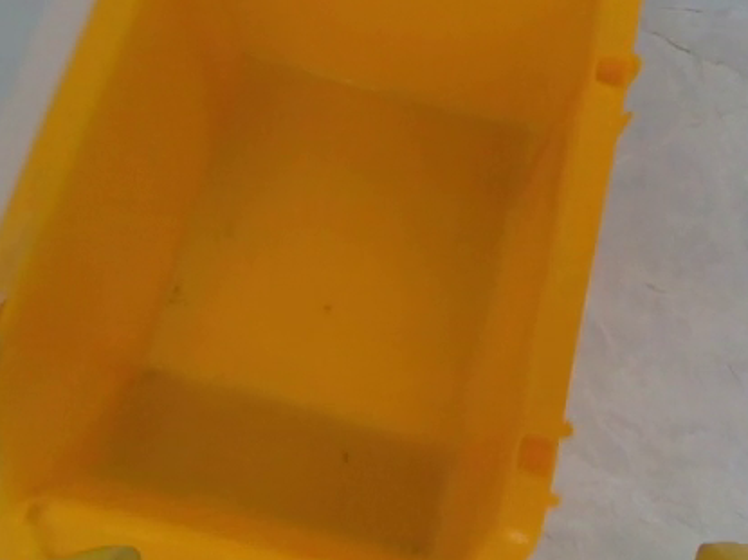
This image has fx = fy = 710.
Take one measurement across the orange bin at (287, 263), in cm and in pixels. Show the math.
True size ≈ 12.0 cm
Edges: (22, 177), (577, 327)
Apparent size = √((577 - 22)² + (327 - 177)²) = 575 px
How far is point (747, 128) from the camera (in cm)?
24.7
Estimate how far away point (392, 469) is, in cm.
21.2
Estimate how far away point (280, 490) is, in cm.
20.9
